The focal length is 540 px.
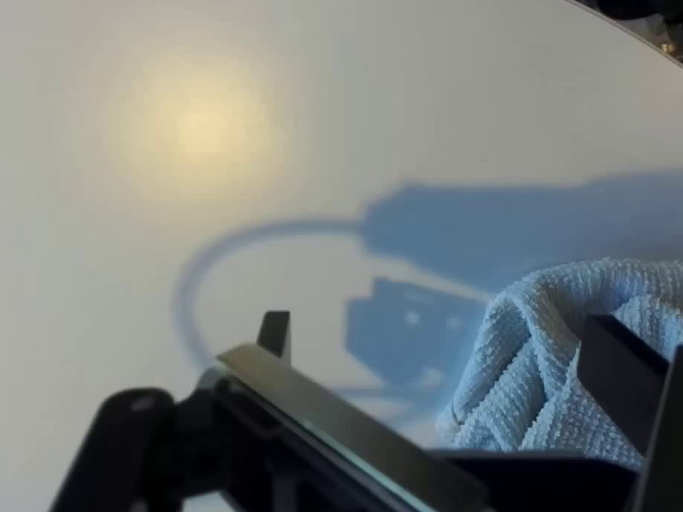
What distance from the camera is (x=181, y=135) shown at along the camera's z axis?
0.288 meters

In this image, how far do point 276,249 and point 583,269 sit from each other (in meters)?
0.164

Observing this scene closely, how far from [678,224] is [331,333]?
0.195 metres

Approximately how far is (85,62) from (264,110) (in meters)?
0.097

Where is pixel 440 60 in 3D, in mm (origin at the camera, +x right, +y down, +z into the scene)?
(51, -101, 280)

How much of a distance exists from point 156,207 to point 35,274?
7.9 centimetres

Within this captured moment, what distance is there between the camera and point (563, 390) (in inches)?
10.43

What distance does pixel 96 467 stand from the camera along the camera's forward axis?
87 millimetres

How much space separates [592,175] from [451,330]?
11.1 cm

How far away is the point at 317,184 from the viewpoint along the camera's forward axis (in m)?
0.291

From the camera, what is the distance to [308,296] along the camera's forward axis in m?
0.301

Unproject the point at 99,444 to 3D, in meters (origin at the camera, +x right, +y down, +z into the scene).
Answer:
(-0.041, 0.032, 0.092)

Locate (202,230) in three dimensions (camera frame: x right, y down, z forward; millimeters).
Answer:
(-76, -14, 296)

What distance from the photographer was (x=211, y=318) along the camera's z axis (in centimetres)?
30.4

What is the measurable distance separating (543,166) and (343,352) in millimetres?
148

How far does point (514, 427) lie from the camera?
0.285 metres

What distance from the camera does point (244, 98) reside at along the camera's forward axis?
28.5 centimetres

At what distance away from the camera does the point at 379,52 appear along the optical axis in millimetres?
280
